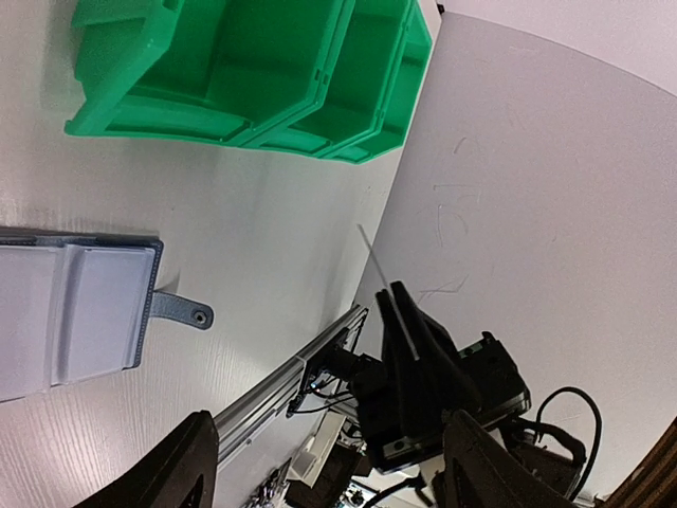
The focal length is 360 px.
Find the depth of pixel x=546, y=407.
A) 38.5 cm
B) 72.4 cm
B) 72.4 cm
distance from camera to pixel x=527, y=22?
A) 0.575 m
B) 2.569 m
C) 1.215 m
A) 0.575 m
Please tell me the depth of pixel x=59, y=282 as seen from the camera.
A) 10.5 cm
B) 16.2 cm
B) 16.2 cm
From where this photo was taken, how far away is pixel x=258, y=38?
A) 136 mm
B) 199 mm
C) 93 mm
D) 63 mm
B) 199 mm
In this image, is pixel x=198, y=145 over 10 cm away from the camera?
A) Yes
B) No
A) Yes
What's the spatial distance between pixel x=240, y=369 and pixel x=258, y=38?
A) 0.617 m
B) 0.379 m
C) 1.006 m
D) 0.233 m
B) 0.379 m
